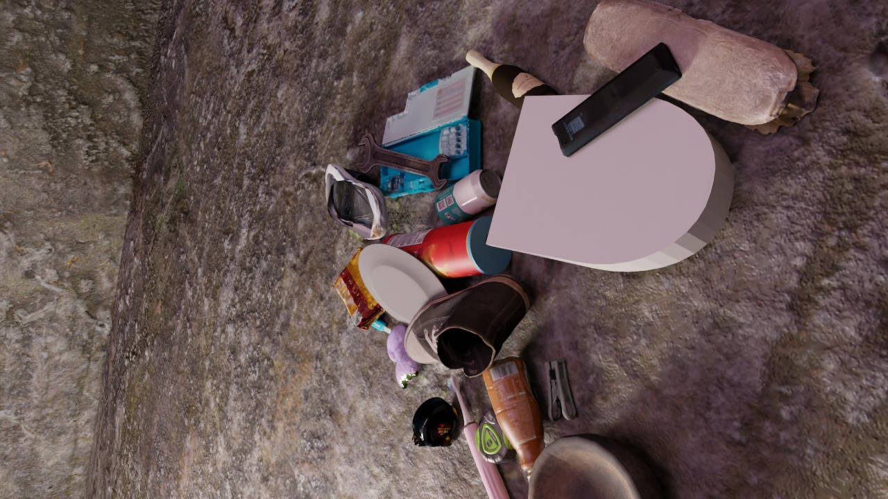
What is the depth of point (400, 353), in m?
1.03
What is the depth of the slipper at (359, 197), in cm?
114.0
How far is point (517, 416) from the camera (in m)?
0.79
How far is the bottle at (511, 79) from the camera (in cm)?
88.7
